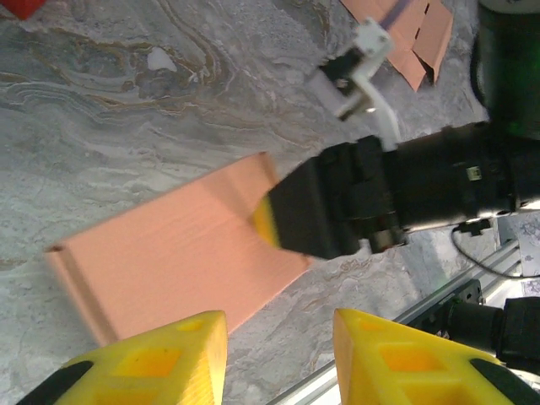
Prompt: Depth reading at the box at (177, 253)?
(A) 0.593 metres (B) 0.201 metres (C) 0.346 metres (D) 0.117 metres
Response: (B)

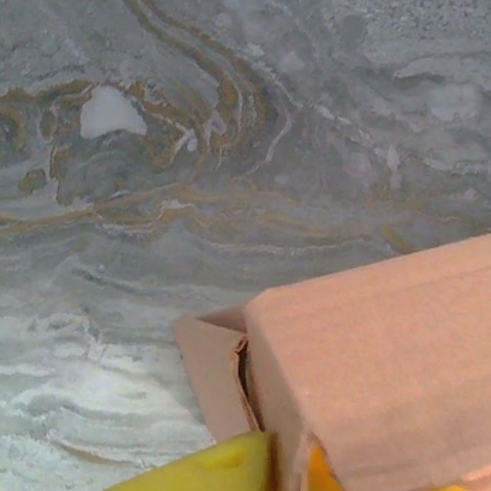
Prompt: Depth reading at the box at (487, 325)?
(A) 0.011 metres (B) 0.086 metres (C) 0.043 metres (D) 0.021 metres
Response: (B)

